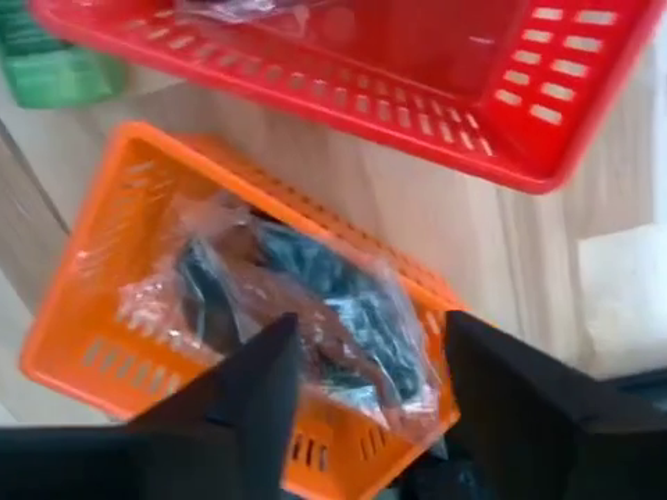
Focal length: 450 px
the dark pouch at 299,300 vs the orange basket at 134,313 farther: orange basket
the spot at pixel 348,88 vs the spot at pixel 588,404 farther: spot at pixel 348,88
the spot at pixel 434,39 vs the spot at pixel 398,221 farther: spot at pixel 398,221
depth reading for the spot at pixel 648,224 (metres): 0.189
